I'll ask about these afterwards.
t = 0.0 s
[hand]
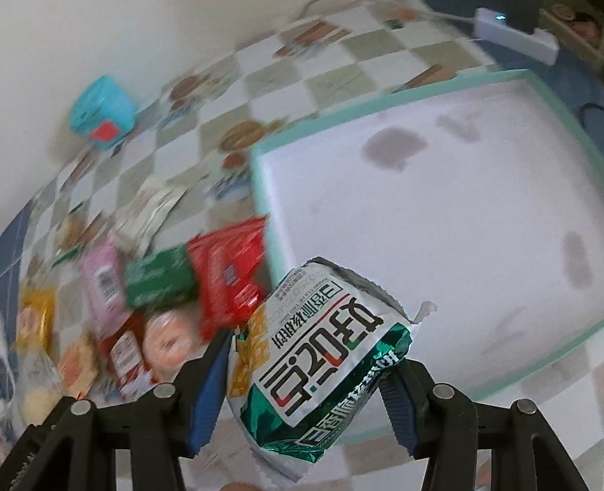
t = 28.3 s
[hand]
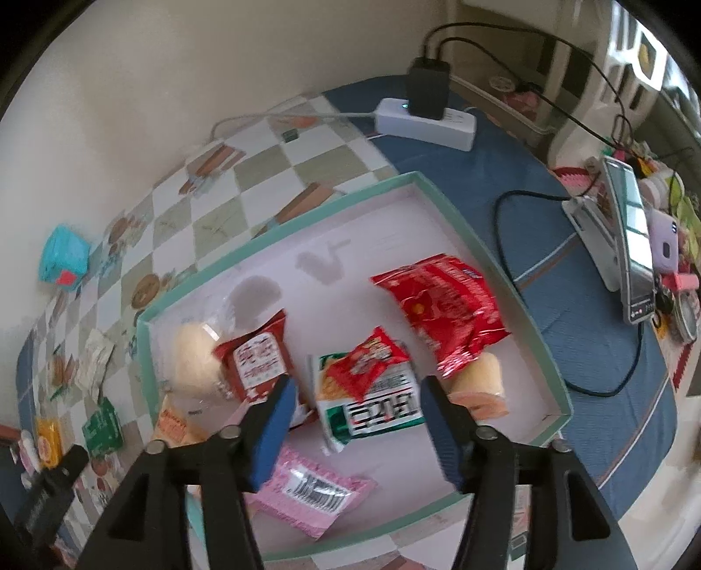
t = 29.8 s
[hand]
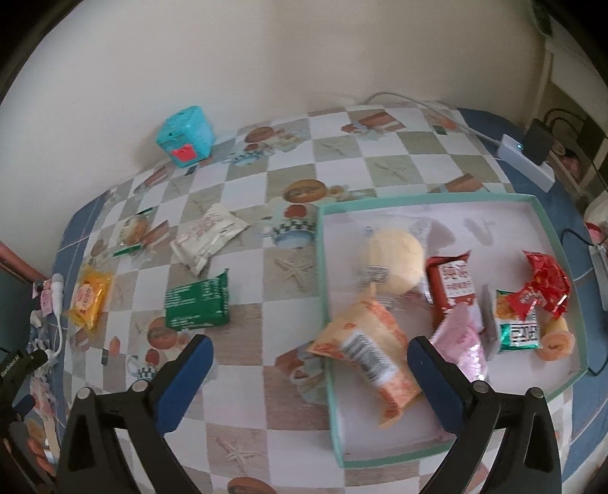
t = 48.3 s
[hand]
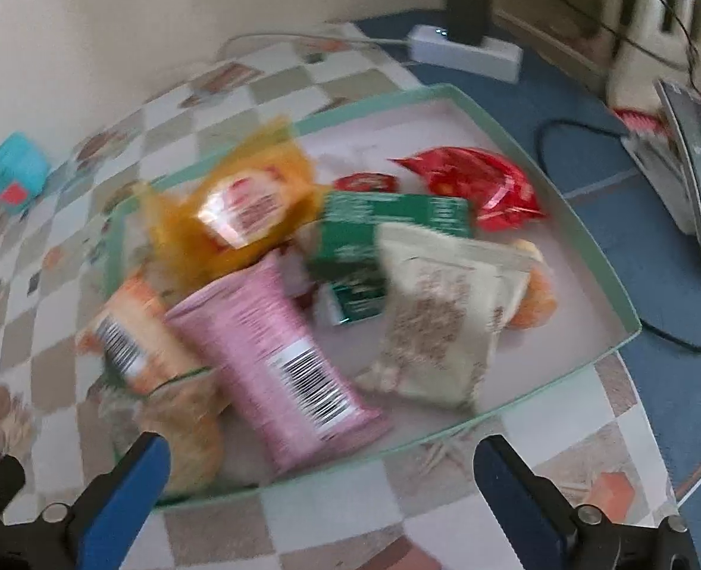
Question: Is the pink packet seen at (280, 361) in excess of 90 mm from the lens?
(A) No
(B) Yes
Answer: (B)

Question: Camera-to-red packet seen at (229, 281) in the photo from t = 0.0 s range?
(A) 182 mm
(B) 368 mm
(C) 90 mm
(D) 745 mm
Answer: (A)

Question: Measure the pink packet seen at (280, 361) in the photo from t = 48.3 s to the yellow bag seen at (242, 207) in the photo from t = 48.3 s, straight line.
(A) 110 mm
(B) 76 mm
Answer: (B)

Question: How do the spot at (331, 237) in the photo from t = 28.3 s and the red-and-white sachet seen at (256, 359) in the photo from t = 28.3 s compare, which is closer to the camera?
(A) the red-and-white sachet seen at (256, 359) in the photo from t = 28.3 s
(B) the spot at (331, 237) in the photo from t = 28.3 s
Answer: (A)

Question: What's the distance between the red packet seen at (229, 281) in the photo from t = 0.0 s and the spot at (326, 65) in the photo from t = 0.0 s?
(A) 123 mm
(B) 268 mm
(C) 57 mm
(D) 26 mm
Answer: (B)

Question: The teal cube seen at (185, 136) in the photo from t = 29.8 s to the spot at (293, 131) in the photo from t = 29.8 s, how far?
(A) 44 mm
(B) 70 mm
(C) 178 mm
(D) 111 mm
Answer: (C)

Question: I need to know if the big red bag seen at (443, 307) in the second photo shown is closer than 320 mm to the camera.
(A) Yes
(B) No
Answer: (A)

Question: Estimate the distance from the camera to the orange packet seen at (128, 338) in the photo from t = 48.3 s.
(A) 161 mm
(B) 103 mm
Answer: (A)

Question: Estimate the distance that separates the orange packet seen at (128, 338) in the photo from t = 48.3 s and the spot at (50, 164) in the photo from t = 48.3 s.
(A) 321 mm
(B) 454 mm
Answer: (B)

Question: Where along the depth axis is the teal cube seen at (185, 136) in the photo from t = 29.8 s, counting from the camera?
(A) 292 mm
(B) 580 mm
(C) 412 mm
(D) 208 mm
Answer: (A)

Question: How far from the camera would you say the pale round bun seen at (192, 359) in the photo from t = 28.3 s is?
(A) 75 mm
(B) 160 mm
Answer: (B)

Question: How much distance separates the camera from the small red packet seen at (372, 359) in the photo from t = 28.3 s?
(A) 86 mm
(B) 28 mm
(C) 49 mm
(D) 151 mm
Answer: (D)

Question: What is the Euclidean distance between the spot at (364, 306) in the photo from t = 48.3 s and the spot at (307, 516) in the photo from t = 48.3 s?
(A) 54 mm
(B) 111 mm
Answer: (B)

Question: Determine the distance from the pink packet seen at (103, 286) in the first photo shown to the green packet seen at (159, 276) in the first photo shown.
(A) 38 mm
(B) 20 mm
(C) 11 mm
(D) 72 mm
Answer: (D)

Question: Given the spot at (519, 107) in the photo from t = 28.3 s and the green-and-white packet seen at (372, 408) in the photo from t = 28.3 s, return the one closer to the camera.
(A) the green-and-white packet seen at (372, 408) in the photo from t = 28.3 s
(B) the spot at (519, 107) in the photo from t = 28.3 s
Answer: (A)

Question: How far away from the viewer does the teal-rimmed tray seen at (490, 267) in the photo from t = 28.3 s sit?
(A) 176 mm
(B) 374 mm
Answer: (A)

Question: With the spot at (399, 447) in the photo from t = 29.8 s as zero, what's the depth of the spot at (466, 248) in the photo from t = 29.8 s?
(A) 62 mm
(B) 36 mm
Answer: (A)

